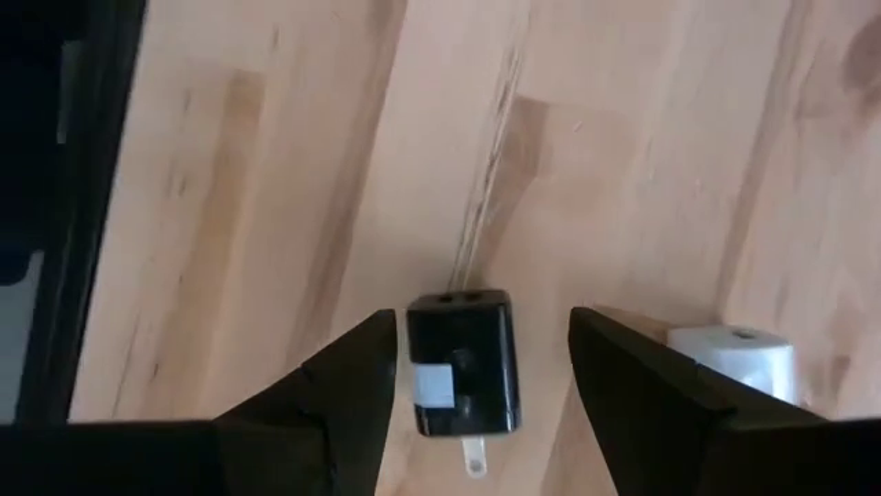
(1) Which side of the frame should the arm head for if it wants to avoid the white block at x=735, y=360: left or right?
Solution: left
(2) Which side of the white block at x=735, y=360 is the midpoint between the small black block at x=463, y=365 and the white block at x=735, y=360, left or right?
Solution: left
